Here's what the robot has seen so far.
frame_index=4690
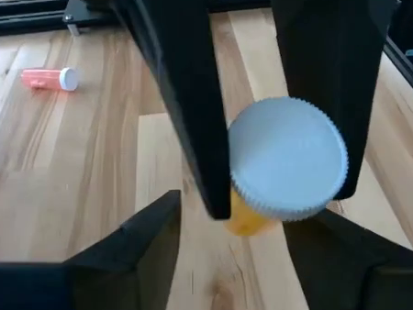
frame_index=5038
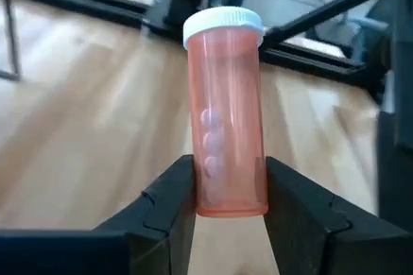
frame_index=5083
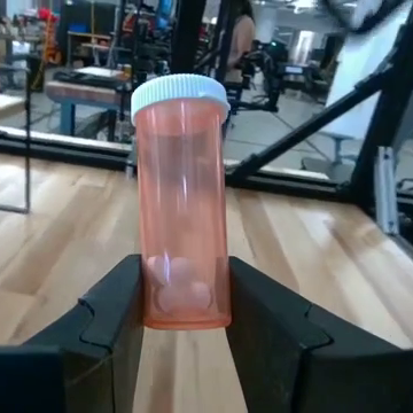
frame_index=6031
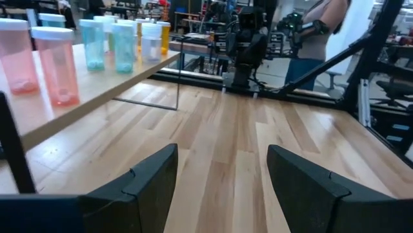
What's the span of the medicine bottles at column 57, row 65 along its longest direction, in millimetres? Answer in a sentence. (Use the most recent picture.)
From one end to the other, the medicine bottles at column 57, row 65 is roughly 65 millimeters.
